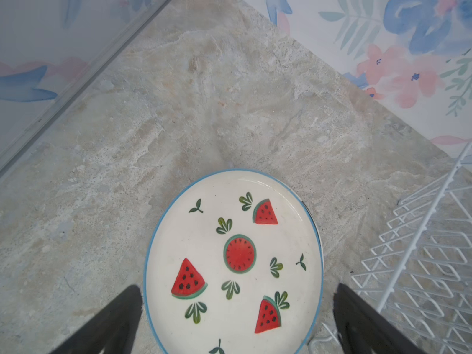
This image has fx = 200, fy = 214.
**Question:** A person stands in front of the camera, facing it. Which of their hands, left or right, is farther from the dish rack located at 434,290?
**Answer:** right

**Question:** Which way should I slide the crop box to centre the dish rack located at 434,290, right or left?
**Answer:** right

